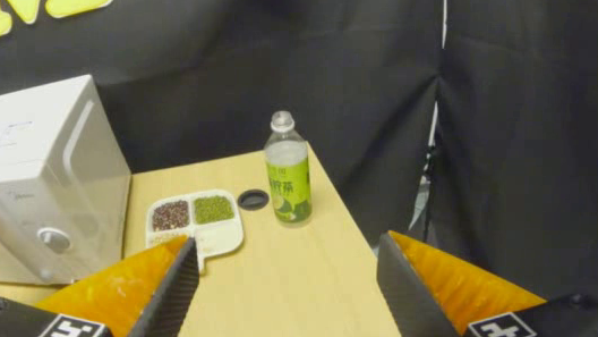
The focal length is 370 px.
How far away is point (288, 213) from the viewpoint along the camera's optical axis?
0.546 meters

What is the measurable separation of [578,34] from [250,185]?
683mm

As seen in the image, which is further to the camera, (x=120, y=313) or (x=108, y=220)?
(x=108, y=220)

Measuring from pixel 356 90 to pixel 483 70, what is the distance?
12.46 inches

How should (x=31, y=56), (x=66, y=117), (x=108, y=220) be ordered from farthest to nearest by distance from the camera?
(x=31, y=56)
(x=108, y=220)
(x=66, y=117)

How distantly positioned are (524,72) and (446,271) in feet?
2.303

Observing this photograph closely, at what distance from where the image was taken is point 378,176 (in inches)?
42.62

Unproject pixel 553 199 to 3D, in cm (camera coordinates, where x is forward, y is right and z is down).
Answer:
(64.7, 54.2, 10.4)

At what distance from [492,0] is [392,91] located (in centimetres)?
36.5

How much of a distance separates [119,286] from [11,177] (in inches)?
13.29

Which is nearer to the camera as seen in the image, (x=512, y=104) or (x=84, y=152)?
(x=84, y=152)

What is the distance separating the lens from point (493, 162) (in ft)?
2.639

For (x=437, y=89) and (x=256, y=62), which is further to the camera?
(x=437, y=89)

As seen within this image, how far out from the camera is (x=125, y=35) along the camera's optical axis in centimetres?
64.3

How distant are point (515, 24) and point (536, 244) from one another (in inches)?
22.12

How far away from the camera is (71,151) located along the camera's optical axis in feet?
1.381

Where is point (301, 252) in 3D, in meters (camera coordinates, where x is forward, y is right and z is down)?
(0.528, 0.005, 0.141)

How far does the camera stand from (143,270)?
11.8 centimetres

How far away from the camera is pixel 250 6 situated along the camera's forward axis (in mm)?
683

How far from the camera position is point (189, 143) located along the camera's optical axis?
2.714 feet

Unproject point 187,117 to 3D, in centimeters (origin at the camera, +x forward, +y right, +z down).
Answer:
(78.8, -25.1, -12.5)

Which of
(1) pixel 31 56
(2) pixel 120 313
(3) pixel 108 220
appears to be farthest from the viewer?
(1) pixel 31 56

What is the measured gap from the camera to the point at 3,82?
57.5 cm
